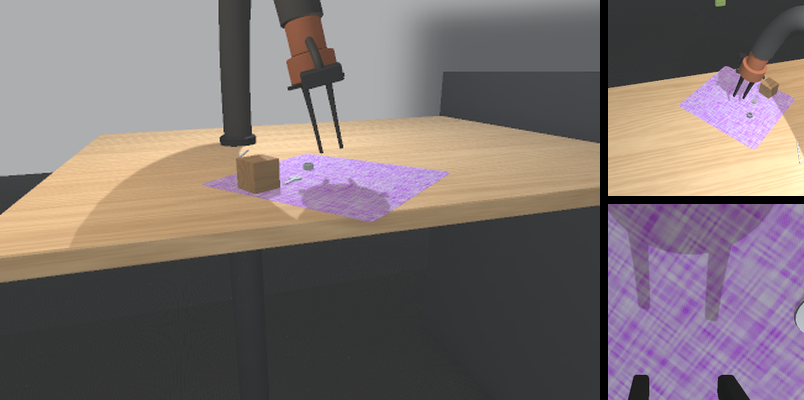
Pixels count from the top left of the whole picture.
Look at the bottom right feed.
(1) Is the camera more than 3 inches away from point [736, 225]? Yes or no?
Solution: yes
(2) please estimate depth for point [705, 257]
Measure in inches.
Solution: roughly 6 inches
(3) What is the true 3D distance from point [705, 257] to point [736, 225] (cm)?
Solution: roughly 2 centimeters
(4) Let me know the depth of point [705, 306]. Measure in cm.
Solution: roughly 15 centimeters
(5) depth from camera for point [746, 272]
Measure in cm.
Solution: roughly 15 centimeters
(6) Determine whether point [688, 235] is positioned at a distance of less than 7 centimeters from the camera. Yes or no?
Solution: no
